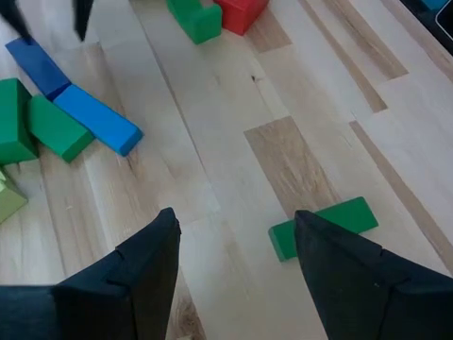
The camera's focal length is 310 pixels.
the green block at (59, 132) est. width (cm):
3
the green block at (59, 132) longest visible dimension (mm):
58
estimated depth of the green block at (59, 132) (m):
0.24
